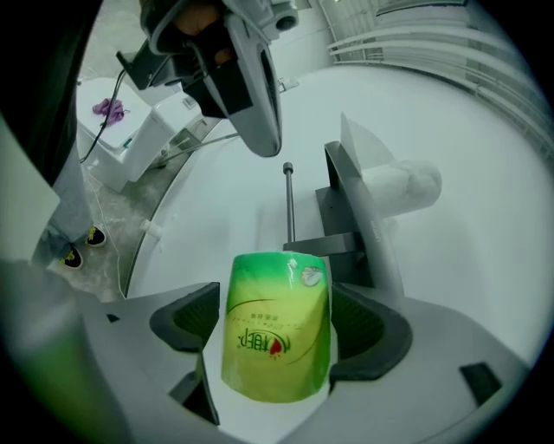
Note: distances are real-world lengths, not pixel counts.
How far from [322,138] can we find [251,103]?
1.138 ft

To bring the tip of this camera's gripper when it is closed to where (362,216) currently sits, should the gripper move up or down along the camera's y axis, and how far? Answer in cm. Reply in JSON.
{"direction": "up", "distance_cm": 5.6}

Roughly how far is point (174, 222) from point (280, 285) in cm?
58.8

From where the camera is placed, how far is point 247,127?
8.0 cm

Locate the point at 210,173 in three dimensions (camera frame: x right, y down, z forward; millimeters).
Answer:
(-299, -216, 547)

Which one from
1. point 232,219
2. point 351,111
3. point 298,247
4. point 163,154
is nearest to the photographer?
point 298,247

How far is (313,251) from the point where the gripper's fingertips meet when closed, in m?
0.049

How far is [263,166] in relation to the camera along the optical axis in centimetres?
37.8

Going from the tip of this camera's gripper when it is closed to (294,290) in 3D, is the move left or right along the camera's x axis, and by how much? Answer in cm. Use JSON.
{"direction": "right", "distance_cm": 1.8}

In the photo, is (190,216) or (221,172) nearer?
(190,216)

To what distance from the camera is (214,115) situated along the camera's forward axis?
0.095 meters

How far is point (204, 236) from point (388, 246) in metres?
0.375

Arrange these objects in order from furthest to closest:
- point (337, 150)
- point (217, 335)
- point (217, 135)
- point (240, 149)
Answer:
point (217, 135) > point (240, 149) > point (217, 335) > point (337, 150)

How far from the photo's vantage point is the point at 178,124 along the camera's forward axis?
0.311m

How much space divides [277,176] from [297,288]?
0.293m

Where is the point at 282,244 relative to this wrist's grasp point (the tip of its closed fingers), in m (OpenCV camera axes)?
(0.018, -0.012, 0.118)

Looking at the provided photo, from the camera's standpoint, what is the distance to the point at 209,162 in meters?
0.642

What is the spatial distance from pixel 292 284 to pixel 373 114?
21.66 inches

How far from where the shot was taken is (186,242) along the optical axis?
0.357 meters

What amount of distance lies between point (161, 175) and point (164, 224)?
586 millimetres

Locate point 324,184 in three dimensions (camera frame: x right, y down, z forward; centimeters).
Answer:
(9.6, -7.2, 24.9)

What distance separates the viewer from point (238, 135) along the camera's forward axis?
688mm

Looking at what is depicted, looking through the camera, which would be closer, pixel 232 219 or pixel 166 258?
pixel 232 219

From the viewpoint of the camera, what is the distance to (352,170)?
0.121 metres

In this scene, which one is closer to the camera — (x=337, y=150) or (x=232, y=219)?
(x=337, y=150)

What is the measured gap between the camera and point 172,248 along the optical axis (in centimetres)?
37.9

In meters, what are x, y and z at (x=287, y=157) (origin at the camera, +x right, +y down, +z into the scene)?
(0.033, -0.178, 0.349)
